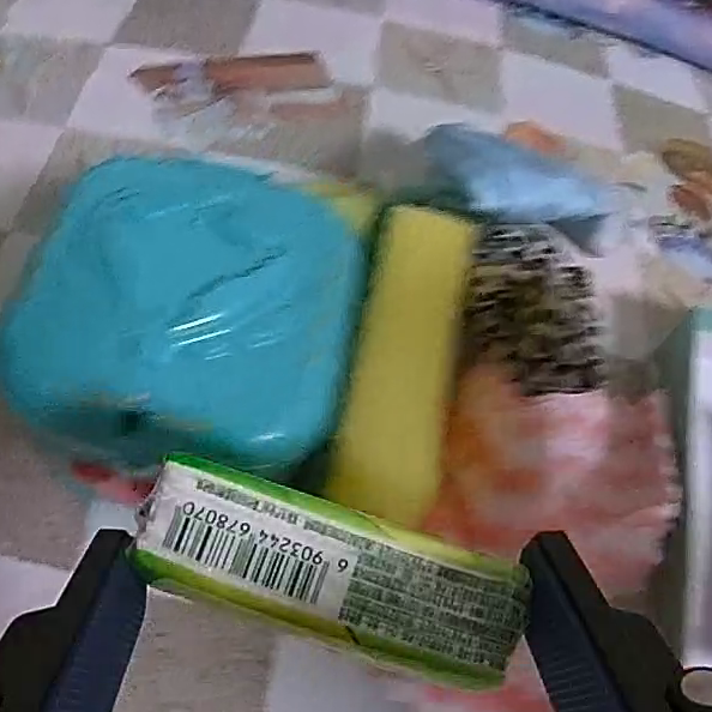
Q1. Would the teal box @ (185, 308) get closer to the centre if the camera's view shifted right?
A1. no

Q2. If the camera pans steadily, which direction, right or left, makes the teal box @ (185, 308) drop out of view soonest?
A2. right

